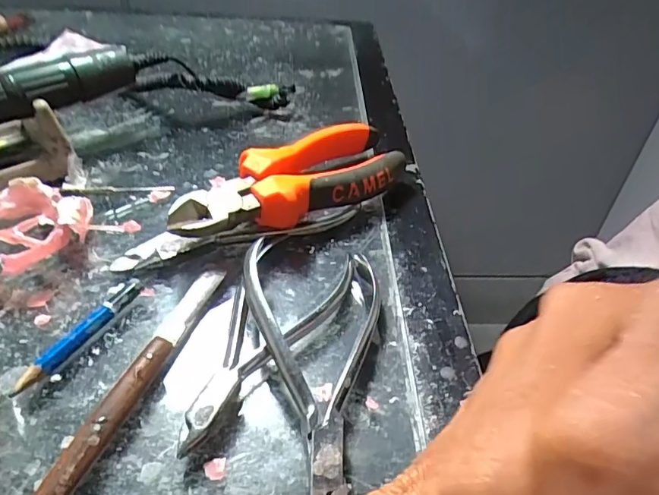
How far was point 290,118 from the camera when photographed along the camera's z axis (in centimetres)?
37.9

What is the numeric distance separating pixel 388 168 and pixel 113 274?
0.530 ft

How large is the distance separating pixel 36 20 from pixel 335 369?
504 mm

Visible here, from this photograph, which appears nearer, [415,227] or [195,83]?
[415,227]

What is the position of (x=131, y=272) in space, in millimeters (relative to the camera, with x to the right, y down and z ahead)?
(-96, 12, 244)

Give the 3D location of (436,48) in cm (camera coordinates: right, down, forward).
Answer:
(10.5, -19.7, 49.7)

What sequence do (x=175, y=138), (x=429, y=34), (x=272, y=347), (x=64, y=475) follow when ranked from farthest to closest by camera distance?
(x=429, y=34), (x=175, y=138), (x=272, y=347), (x=64, y=475)

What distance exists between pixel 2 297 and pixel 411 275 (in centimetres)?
19.6

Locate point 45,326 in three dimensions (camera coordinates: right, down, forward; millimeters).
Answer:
(-124, 35, 220)

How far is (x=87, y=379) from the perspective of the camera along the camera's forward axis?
20.3cm

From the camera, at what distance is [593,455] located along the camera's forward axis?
0.064m

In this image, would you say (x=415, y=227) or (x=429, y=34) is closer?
(x=415, y=227)

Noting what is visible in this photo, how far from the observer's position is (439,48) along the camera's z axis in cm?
50.1

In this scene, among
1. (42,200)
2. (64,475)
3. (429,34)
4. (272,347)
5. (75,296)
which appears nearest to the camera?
(64,475)

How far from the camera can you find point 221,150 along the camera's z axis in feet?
1.113

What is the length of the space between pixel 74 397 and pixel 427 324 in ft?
0.506

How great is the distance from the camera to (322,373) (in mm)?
214

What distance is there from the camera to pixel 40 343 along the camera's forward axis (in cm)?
21.3

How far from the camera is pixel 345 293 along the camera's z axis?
0.238m

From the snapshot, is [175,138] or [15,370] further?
[175,138]

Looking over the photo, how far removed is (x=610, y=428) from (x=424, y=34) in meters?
0.440

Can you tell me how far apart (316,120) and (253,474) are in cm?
26.6

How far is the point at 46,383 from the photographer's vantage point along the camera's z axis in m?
0.199
